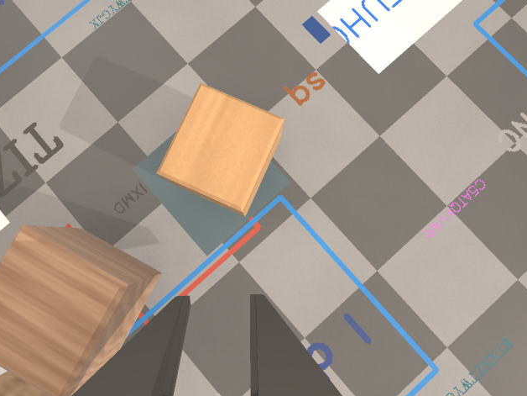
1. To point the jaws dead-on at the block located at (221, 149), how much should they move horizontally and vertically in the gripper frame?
0.1 centimetres to the right and 3.8 centimetres up to line up with the block located at (221, 149).
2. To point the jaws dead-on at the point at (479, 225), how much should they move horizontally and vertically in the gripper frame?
9.2 centimetres to the right and 0.7 centimetres up to line up with the point at (479, 225).
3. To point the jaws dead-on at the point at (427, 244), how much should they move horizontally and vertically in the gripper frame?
7.3 centimetres to the right and 0.1 centimetres up to line up with the point at (427, 244).
